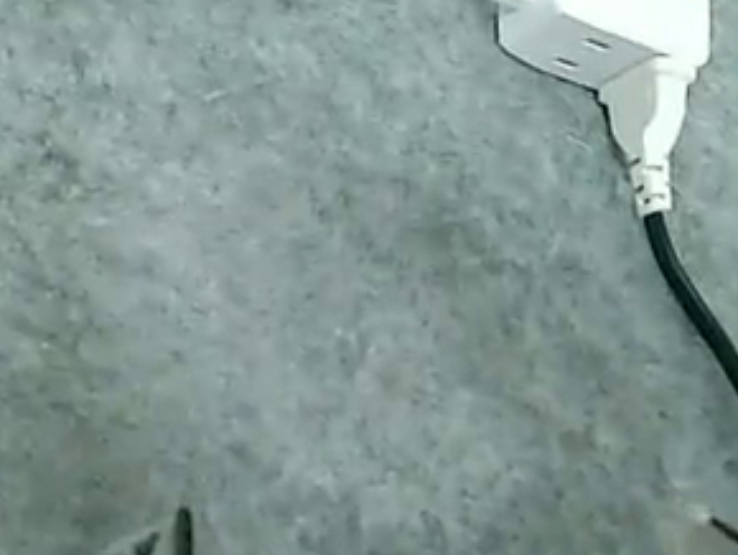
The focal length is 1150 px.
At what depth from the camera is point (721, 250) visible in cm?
31.8

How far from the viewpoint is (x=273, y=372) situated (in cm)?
21.3

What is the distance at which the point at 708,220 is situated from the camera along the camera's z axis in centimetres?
32.1

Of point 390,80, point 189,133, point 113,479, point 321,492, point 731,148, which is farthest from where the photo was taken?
point 731,148

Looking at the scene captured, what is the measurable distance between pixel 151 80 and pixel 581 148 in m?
0.122

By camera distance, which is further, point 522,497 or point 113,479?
point 522,497

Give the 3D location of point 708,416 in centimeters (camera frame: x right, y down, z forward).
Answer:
(8.2, 3.4, 28.0)

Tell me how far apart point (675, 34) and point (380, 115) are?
0.084m

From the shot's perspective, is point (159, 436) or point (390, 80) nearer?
point (159, 436)

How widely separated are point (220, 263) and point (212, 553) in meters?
0.058

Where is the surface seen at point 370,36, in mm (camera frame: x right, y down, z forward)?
(0, -57, 278)

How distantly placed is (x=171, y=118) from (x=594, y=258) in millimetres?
112

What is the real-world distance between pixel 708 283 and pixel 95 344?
0.576 ft

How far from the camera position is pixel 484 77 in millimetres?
294

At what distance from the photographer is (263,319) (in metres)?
0.218

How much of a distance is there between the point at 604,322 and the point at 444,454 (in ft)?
0.222

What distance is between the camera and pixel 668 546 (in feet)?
0.819

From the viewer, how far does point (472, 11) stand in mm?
305

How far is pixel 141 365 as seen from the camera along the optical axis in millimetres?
198

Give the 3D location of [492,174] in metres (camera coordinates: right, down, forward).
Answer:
(0.029, -0.024, 0.278)

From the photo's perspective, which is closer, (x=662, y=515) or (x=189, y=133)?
(x=189, y=133)

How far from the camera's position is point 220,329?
212 millimetres

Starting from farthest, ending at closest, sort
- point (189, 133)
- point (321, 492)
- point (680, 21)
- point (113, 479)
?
point (680, 21)
point (189, 133)
point (321, 492)
point (113, 479)
